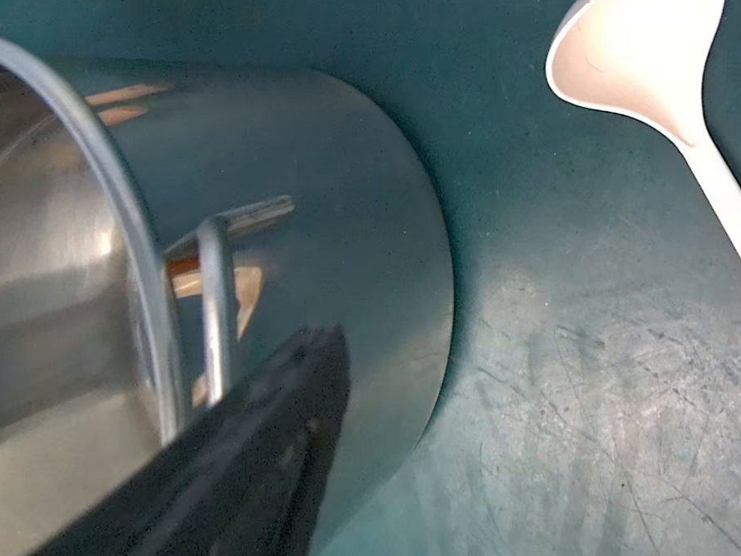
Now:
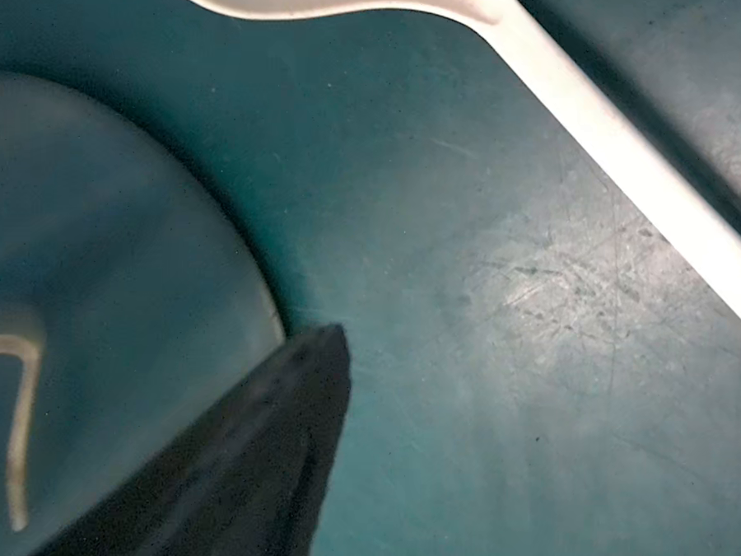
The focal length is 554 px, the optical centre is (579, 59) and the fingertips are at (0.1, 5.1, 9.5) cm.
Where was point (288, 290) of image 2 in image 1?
[466, 294]
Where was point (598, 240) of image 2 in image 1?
[717, 325]
